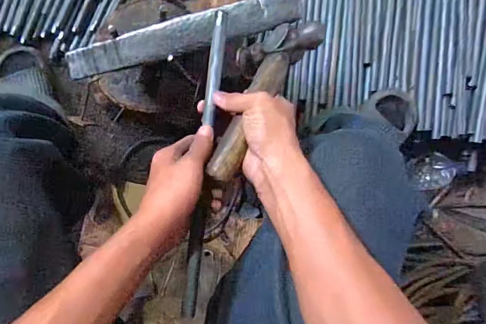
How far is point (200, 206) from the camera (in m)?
0.42
